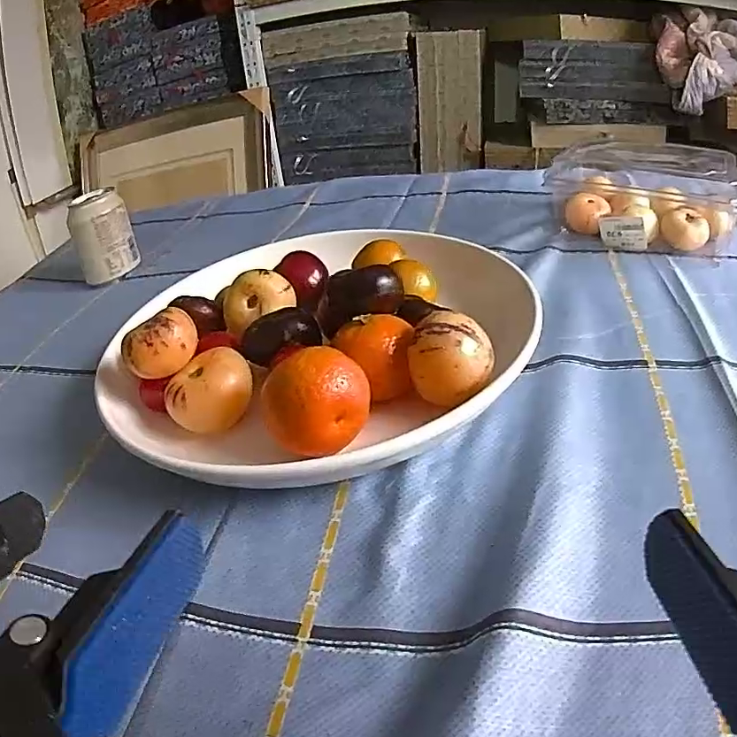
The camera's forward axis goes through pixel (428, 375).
Query: Using a camera-centered coordinate system with x right, y down, z forward, where is the apple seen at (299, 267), in metres?
Result: -0.080, -0.063, 0.344
